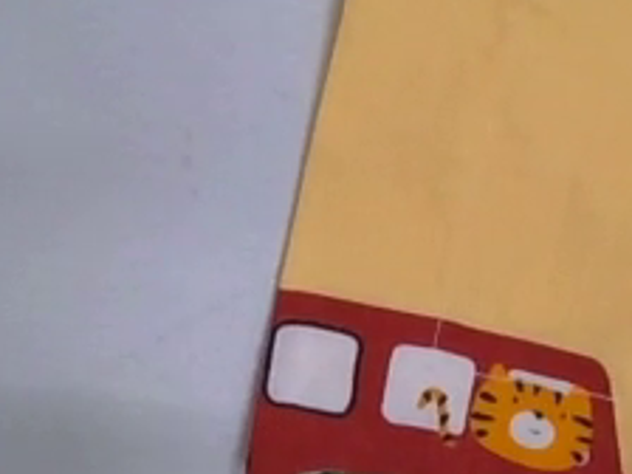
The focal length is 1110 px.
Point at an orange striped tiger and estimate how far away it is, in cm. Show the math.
Pixel: (531, 421)
Endpoints: (471, 404), (591, 437)
Span in pixels = sqrt((591 - 471)^2 + (437 - 404)^2) = 124 px
Physical span: about 2.6 cm
Distance from the camera = focal length * physical span / span in pixels = 1110 * 2.6 / 124 = 23.3 cm
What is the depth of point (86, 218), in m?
0.204
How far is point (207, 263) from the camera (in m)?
0.208
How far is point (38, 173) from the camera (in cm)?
20.1
